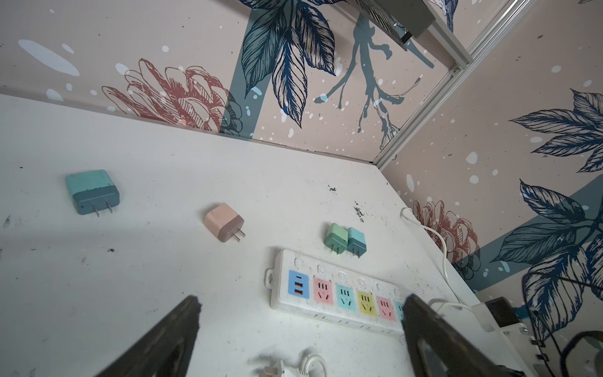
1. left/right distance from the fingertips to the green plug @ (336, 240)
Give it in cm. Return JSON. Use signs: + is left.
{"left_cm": -7.6}
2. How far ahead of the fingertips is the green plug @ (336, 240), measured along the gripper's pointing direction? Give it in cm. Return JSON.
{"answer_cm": 26.7}
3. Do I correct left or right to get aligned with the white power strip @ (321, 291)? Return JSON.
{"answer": "right"}
